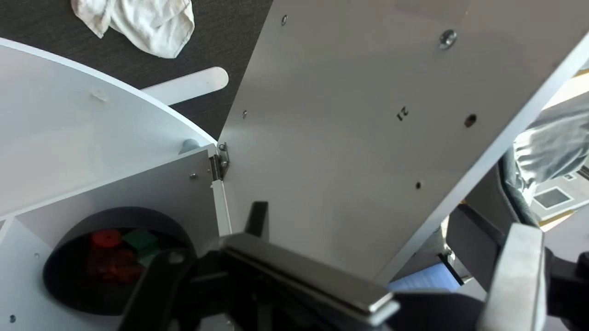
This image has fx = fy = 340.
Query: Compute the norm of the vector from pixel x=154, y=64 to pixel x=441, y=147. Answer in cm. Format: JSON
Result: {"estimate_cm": 124.5}
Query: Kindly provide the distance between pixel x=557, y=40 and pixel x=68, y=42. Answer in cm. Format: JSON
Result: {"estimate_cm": 131.1}
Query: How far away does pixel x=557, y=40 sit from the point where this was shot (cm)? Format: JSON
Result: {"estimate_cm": 10.9}
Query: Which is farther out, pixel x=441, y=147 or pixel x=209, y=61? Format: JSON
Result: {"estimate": "pixel x=209, y=61"}
